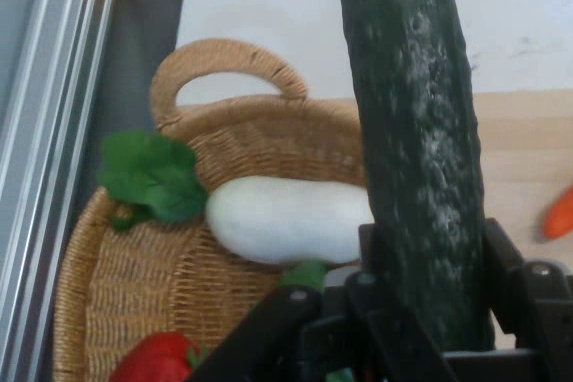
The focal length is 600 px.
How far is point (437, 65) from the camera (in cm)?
16.0
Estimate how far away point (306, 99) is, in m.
0.407
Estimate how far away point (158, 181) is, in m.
0.421
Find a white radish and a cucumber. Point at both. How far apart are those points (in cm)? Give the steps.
White radish: pixel (270, 220), depth ~ 39.6 cm
Cucumber: pixel (403, 31), depth ~ 15.8 cm
Gap across the image ~ 9.3 cm
Depth gap = 39.6 - 15.8 = 23.8 cm
Total distance = sqrt(gap across the image**2 + depth gap**2) = sqrt(9.3**2 + 23.8**2) = 25.6 cm
